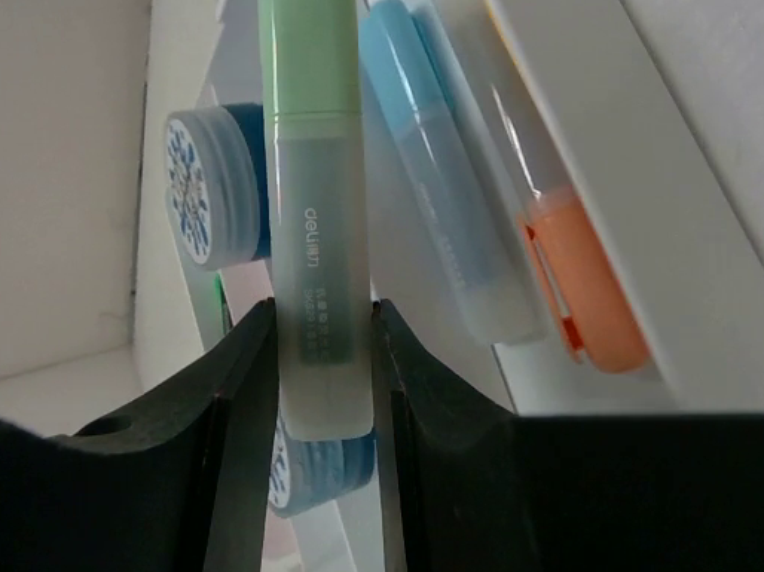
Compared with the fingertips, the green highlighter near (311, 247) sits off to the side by 0.4 centimeters left.
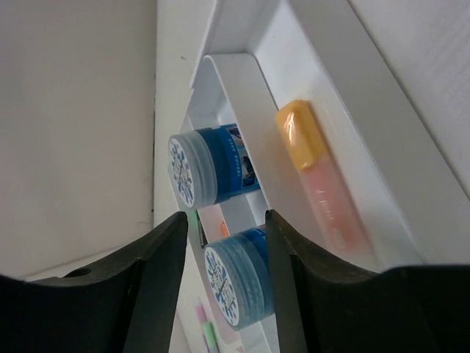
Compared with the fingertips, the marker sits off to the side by 6.1 centimeters right.
